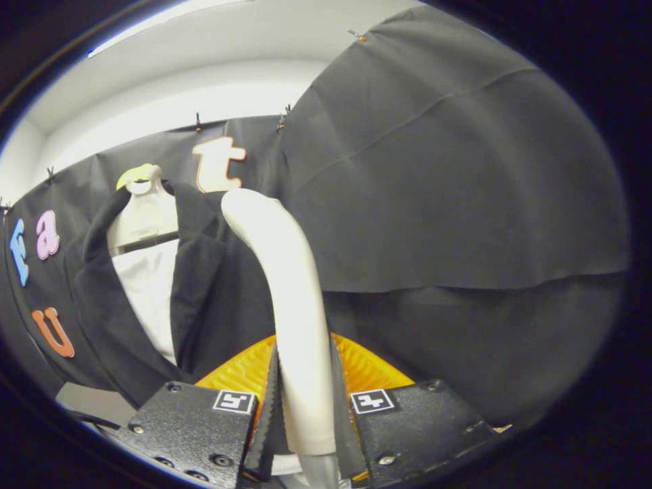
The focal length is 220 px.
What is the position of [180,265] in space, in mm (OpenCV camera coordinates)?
(-182, 29, 230)

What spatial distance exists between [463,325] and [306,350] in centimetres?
39.4

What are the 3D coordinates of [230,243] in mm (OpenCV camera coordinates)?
(-128, -2, 276)

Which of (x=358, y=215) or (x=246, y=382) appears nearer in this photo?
(x=246, y=382)

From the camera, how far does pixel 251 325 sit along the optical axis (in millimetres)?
264

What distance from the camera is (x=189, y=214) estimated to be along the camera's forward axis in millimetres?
259

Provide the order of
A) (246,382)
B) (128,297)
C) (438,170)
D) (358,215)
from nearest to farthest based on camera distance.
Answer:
(246,382) < (128,297) < (438,170) < (358,215)

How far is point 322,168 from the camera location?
592 millimetres

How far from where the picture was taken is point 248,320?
0.264 m

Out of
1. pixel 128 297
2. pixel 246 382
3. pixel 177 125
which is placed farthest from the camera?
pixel 177 125

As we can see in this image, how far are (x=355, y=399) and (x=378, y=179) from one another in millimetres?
452

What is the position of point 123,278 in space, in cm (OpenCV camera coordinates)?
(-28.1, 5.3, 20.2)

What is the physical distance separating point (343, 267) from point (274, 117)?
86.0 centimetres

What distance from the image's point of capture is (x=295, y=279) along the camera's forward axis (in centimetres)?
12.0

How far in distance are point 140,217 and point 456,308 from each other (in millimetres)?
581

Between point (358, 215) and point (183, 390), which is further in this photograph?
point (358, 215)

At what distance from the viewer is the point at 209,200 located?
29.3 centimetres

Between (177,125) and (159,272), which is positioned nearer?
(159,272)

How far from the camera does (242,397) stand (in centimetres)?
5.9

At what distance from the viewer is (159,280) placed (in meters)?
0.227

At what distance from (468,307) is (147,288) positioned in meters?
0.533

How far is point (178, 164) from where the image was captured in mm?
630

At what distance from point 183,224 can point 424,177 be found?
399 mm
